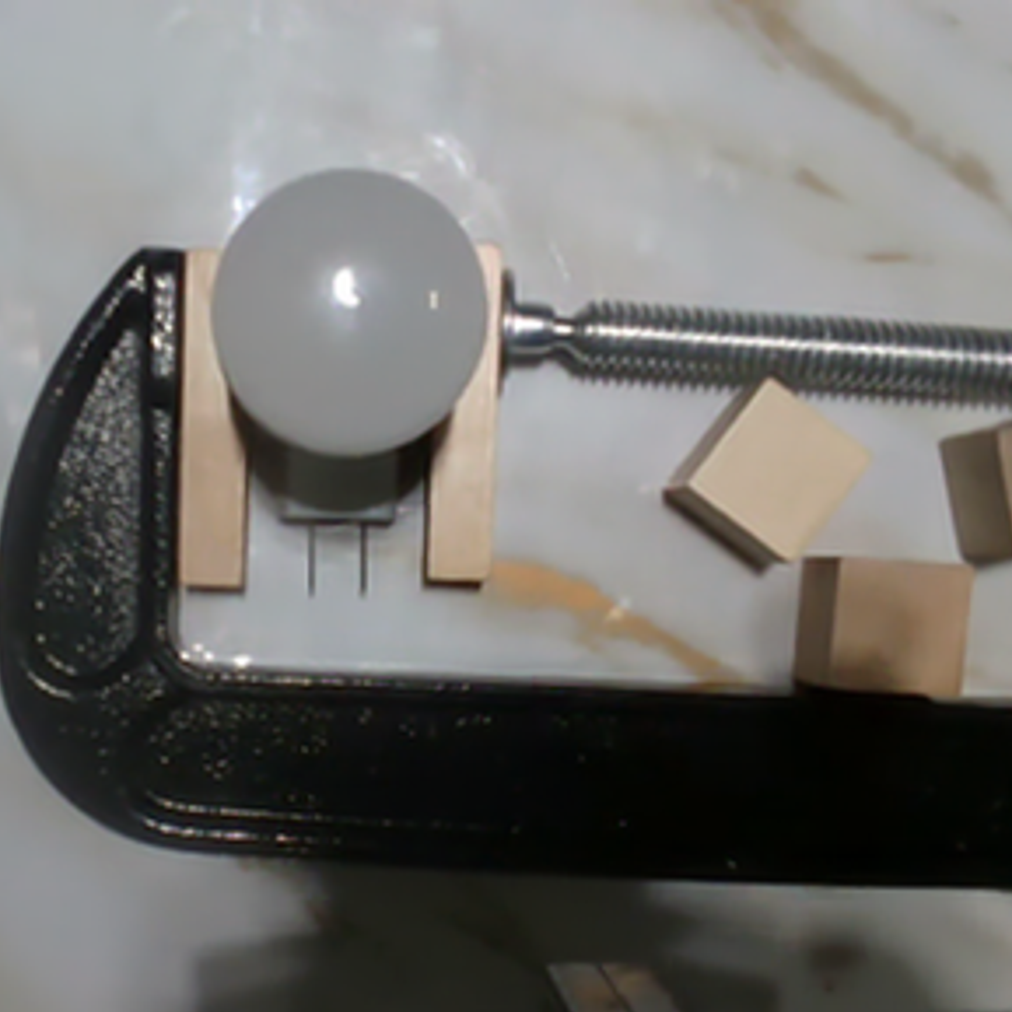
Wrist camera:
Sorting detections by x descending, would the bulb come before or after an object sitting exactly at the image centre?
1) after
2) before
=> 1) after
For someone facing the lens head-on, which arm, right or left, could reach the bulb without crossing their body?
1) right
2) left
=> 1) right
